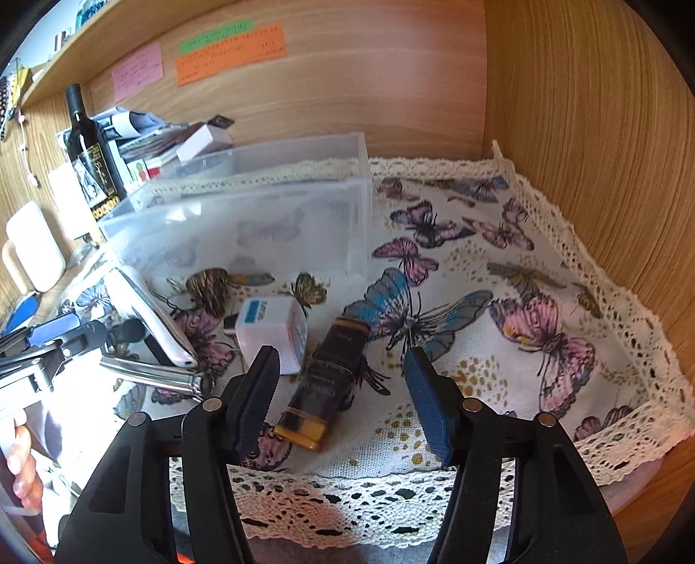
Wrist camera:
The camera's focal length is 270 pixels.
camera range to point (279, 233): 18.1 cm
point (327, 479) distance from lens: 9.1 cm
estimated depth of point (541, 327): 13.5 cm
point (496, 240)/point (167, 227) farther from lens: point (496, 240)
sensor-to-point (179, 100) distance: 33.2 cm
